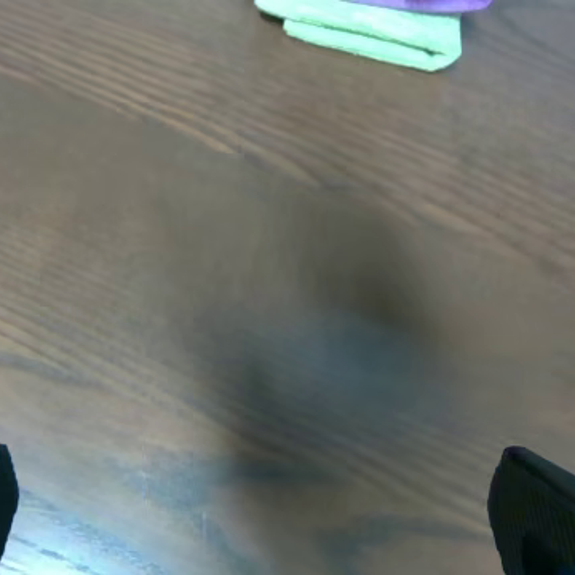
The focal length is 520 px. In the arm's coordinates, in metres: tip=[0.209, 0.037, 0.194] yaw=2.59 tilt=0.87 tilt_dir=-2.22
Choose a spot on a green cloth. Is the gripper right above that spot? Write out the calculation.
Green cloth: at (409, 39)
Spot straight below the gripper: (201, 497)
Offset right in the image ≈ 0.143 m
Offset up in the image ≈ 0.328 m
Image right, in the arm's axes = (cos(yaw), sin(yaw)) = (cos(2.59), sin(2.59)) = (-0.852, 0.524)
Image up, in the arm's axes = (-sin(yaw), cos(yaw)) = (-0.524, -0.852)
Move = offset right · image right + offset up · image up = 0.143 · (-0.852, 0.524) + 0.328 · (-0.524, -0.852) = (-0.294, -0.205) m
New position = tip + move = (0.209, 0.037) + (-0.294, -0.205) = (-0.085, -0.168) m
Distance to move = √((-0.294)² + (-0.205)²) = 0.358 m
Lined up (within 0.02 m)? 0.358 ≥ 0.02, so no
